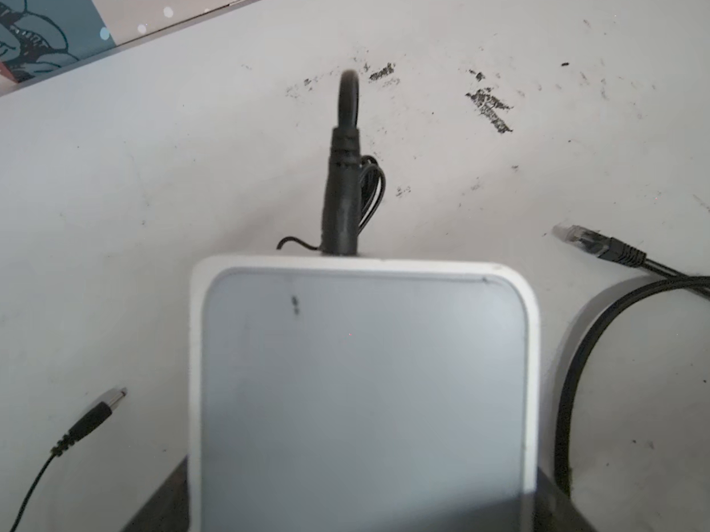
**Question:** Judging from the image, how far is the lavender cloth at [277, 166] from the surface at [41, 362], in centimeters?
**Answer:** not in the image

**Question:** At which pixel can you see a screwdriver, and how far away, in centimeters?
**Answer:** no screwdriver in this image

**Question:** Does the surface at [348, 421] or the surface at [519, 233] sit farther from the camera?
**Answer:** the surface at [519, 233]

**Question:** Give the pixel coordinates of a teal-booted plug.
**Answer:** not visible

